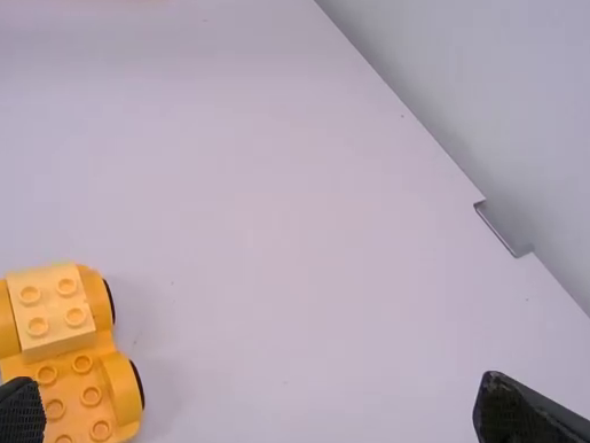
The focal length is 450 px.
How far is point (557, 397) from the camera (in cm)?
33.3
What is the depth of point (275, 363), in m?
0.270
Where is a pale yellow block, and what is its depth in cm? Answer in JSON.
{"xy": [50, 307], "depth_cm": 20.4}
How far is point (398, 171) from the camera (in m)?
0.428
